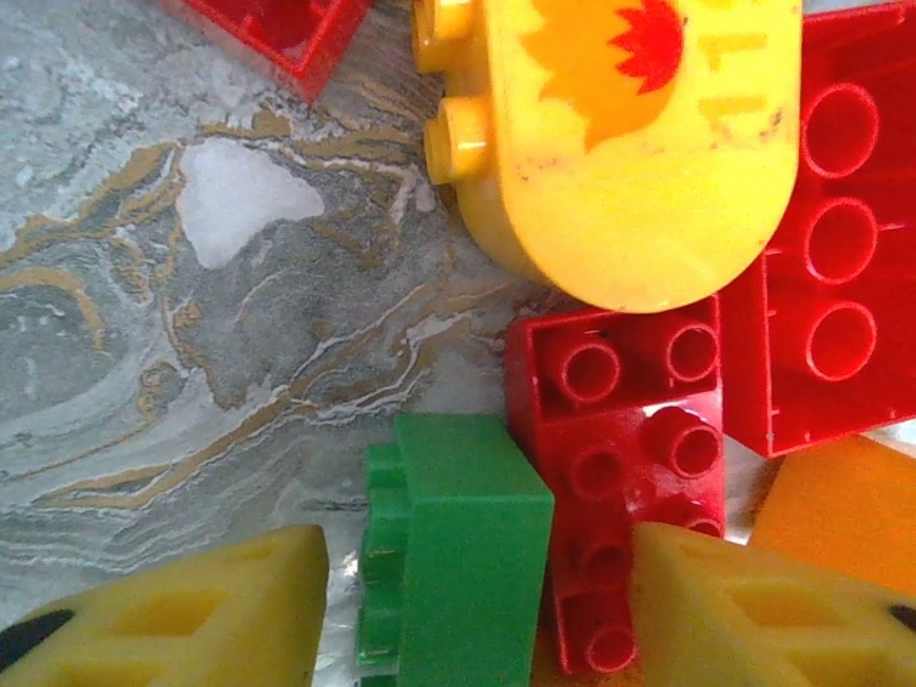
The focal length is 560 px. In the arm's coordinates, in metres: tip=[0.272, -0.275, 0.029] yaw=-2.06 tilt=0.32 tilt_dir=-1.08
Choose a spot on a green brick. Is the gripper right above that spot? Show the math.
Green brick: pixel (455, 537)
Spot straight below the gripper: (472, 555)
Gap right in the image ≈ -0.006 m
Gap up in the image ≈ 0.013 m
Image right, in the arm's axes = (cos(yaw), sin(yaw)) = (cos(-2.06), sin(-2.06)) = (-0.470, -0.883)
Image up, in the arm's axes = (-sin(yaw), cos(yaw)) = (0.883, -0.470)
Move = gap right * image right + gap up * image up = -0.006 * (-0.470, -0.883) + 0.013 * (0.883, -0.470) = (0.014, -0.001) m
Goal = tip + move = (0.272, -0.275) + (0.014, -0.001) = (0.286, -0.276) m
Distance to move = sqrt(0.014^2 + (-0.001)^2) = 0.014 m
Lined up (within 0.02 m)? 0.014 < 0.02, so yes
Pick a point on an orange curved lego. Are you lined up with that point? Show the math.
Orange curved lego: pixel (611, 139)
Spot straight below the gripper: (472, 555)
Gap right in the image ≈ 0.012 m
Gap up in the image ≈ 0.062 m
Image right, in the arm's axes = (cos(yaw), sin(yaw)) = (cos(-2.06), sin(-2.06)) = (-0.470, -0.883)
Image up, in the arm's axes = (-sin(yaw), cos(yaw)) = (0.883, -0.470)
Move = gap right * image right + gap up * image up = 0.012 * (-0.470, -0.883) + 0.062 * (0.883, -0.470) = (0.049, -0.040) m
Goal = tip + move = (0.272, -0.275) + (0.049, -0.040) = (0.321, -0.315) m
Distance to move = sqrt(0.049^2 + (-0.040)^2) = 0.063 m
Lined up (within 0.02 m)? 0.063 >= 0.02, so no
